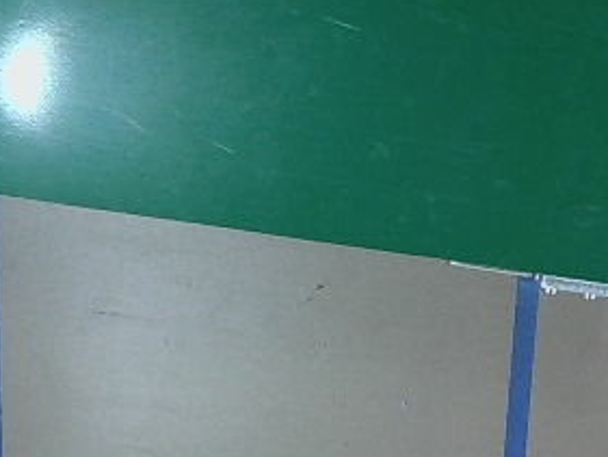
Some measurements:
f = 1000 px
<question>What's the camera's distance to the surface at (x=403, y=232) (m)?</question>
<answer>roughly 0.370 metres</answer>
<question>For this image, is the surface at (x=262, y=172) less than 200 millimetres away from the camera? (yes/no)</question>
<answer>no</answer>
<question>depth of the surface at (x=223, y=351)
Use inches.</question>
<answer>roughly 18.6 inches</answer>
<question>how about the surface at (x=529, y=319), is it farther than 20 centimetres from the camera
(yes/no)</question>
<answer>yes</answer>
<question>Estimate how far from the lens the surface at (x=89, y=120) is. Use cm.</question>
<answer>roughly 38.0 centimetres</answer>
